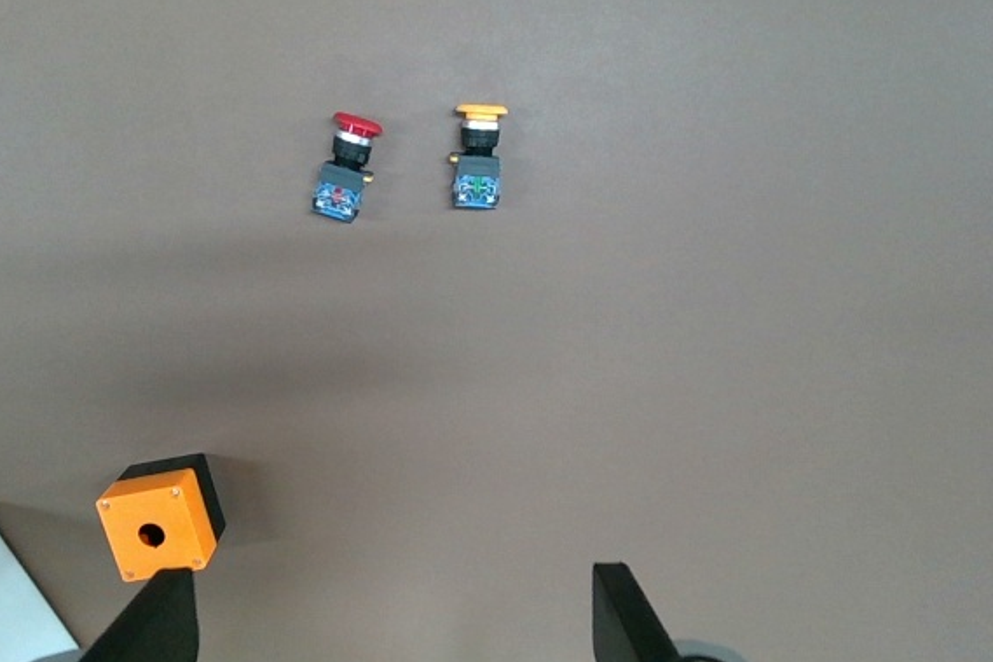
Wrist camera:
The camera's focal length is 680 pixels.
1. depth of the red button at column 344, row 168
Tell me briefly.
It's about 0.510 meters away.
2. sideways and vertical correction to aim the gripper at the red button at column 344, row 168? Tell me briefly.
About 0.057 meters left and 0.141 meters up.
